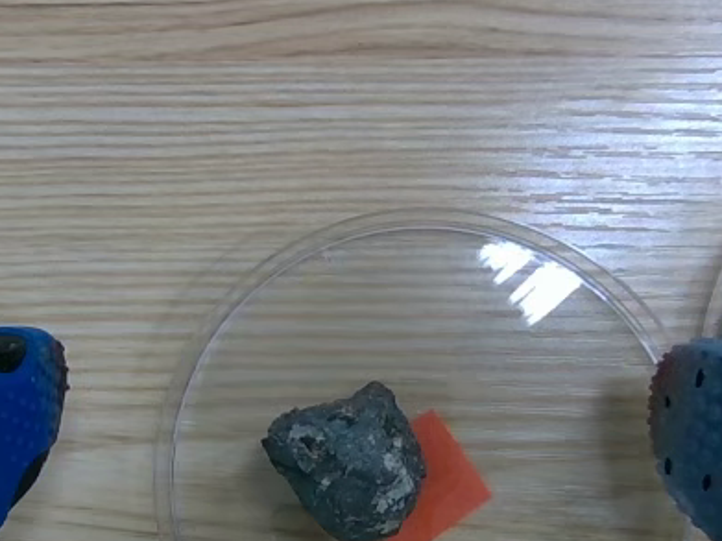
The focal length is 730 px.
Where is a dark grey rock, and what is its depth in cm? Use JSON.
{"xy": [349, 458], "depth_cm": 11.6}
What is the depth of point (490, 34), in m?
0.135
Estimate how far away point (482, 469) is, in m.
0.129
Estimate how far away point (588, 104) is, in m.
0.133
